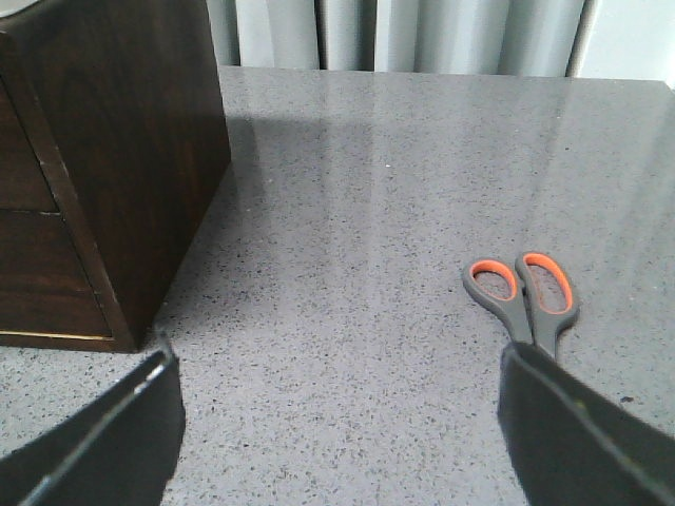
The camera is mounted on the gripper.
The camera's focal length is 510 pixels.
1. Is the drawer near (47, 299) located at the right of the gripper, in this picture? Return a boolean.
False
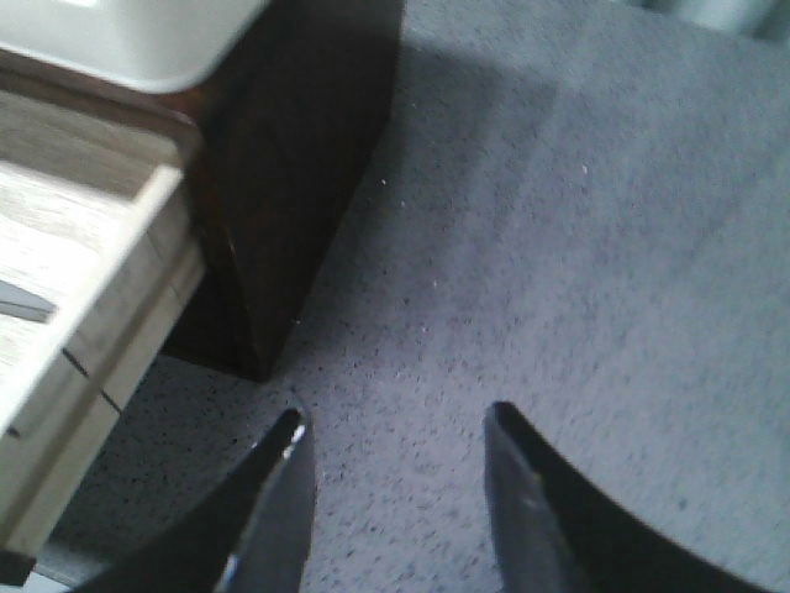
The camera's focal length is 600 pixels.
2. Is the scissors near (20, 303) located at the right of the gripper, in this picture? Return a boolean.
False
